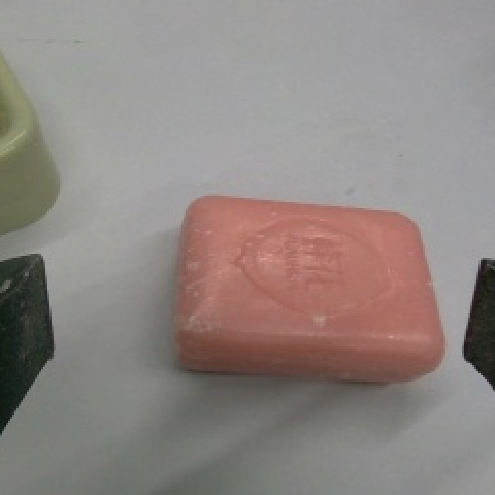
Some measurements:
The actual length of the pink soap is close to 7 centimetres.
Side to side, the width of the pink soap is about 5 centimetres.
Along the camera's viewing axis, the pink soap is 12 centimetres out.
